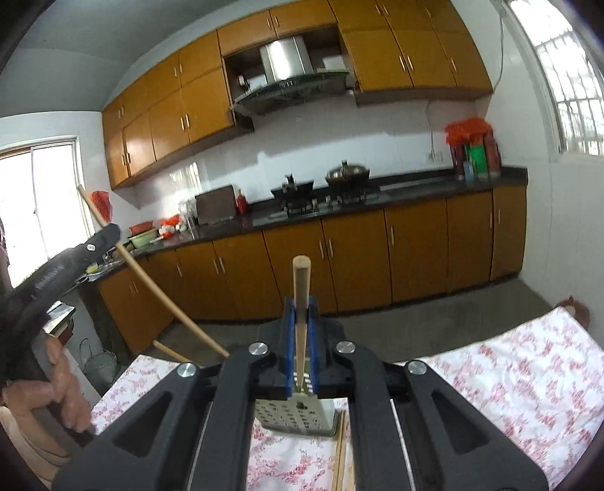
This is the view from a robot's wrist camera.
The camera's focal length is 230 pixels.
Q: distance between the point at <470, 334> and the point at <265, 127>? Answer in m. No need to be exact. Just the number. 2.1
Depth to the point at <209, 268>, please. Answer in m. No need to be exact. Just the number. 1.6
in the picture how much farther away the point at <265, 127> is than the point at <470, 334>
Answer in m. No need to be exact. Just the number. 0.8
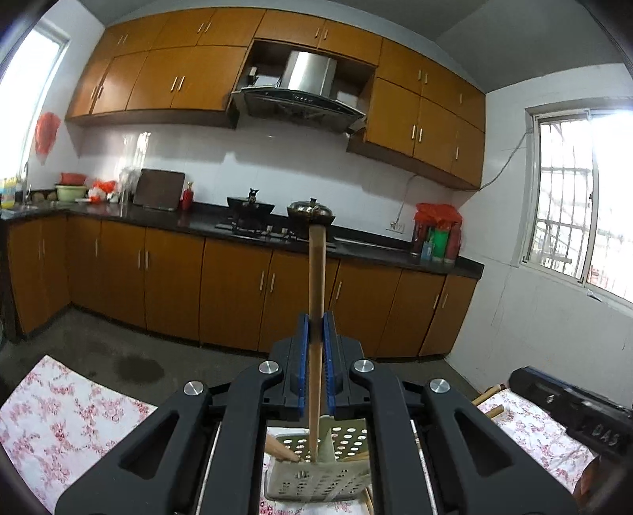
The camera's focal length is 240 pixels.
Q: distance between the point at <423, 223> and the point at <358, 390>? Answer in m. No need to be exact. Just the number. 2.0
Depth to the point at <185, 371>, please. Answer in m. No need to be exact. Just the number. 1.1
in the picture how much farther away the point at <416, 290> is than the point at <460, 416>
Answer in m. No need to be exact. Just the number. 1.5
